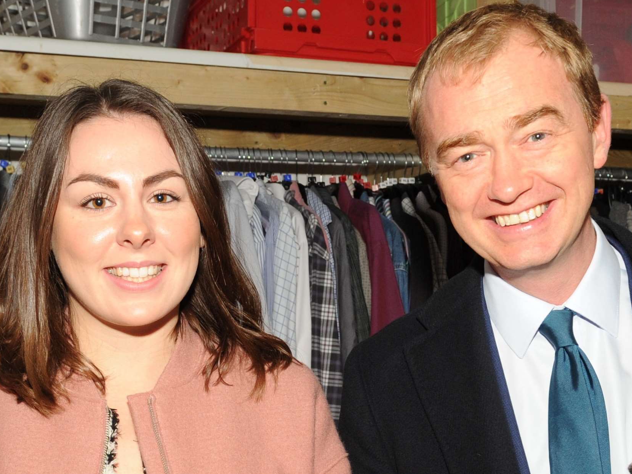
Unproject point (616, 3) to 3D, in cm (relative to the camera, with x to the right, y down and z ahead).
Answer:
(106, -82, 276)

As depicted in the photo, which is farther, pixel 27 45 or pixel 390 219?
pixel 390 219

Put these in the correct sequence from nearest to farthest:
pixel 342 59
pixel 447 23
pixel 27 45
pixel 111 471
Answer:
pixel 111 471, pixel 27 45, pixel 342 59, pixel 447 23

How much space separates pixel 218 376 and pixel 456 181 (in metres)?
0.63

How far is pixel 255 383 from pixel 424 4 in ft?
5.20

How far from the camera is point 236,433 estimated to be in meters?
1.53

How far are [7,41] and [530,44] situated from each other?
137 centimetres

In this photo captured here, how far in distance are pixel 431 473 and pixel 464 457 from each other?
0.08 metres

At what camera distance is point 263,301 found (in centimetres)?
237

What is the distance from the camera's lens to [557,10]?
269 centimetres

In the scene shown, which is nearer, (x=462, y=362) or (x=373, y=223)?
(x=462, y=362)

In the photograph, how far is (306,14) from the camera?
2.50 meters

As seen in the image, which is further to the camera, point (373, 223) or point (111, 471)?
point (373, 223)

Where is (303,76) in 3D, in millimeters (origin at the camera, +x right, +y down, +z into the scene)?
(-37, -482, 2356)

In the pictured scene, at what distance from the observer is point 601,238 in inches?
64.3

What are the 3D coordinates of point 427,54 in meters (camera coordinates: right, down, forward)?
(0.24, -0.39, 1.69)

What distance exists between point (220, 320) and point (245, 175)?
3.57 feet

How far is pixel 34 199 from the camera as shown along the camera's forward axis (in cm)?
149

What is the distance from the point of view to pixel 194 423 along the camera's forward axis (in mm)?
1520

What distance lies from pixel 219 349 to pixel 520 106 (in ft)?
2.60

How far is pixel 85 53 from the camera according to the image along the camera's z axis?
2.15 m

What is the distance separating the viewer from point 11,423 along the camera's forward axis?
4.69 ft

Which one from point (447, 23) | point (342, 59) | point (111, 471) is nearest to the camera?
point (111, 471)
